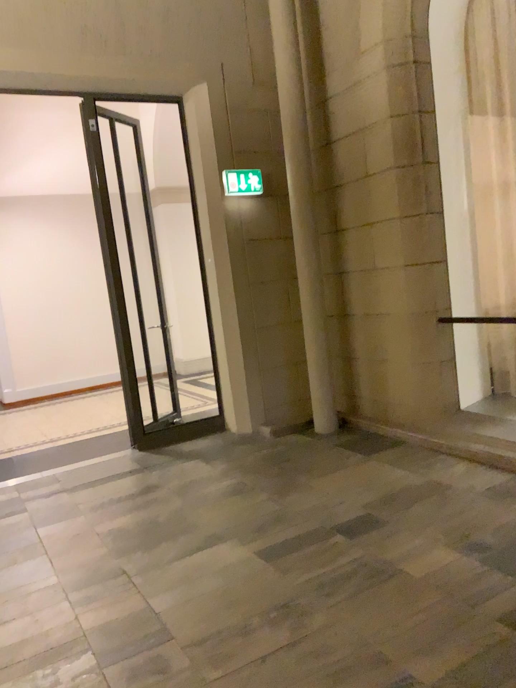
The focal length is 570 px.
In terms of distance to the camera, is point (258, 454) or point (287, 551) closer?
point (287, 551)

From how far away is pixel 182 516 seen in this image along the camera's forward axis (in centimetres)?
355

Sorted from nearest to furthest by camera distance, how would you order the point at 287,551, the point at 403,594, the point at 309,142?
the point at 403,594
the point at 287,551
the point at 309,142

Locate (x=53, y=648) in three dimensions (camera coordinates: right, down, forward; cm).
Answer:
(-84, 129, 237)

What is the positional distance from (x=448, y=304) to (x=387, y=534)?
2.29 meters

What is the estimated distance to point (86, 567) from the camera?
3.04m

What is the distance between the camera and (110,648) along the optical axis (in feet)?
7.59

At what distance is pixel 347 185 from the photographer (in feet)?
16.0

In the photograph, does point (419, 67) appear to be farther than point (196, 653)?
Yes

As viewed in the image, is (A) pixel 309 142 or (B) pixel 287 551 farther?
(A) pixel 309 142

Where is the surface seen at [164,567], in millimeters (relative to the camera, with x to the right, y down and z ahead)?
(-478, 1187, 2947)

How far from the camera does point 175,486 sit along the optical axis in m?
4.07

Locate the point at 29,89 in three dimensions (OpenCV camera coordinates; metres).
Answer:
(-1.71, -1.87, 4.31)

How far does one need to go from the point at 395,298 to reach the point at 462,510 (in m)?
2.09

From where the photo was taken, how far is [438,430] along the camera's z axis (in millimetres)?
4469

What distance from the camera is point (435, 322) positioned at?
464 centimetres

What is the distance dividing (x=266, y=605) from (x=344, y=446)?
228 centimetres

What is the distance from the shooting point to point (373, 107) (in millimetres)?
4605

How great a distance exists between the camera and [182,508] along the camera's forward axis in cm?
367

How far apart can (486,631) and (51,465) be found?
366cm

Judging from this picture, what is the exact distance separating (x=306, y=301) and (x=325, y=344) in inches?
16.4

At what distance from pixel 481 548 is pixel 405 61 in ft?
11.8

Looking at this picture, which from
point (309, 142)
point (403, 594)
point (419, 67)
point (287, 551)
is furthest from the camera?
point (309, 142)
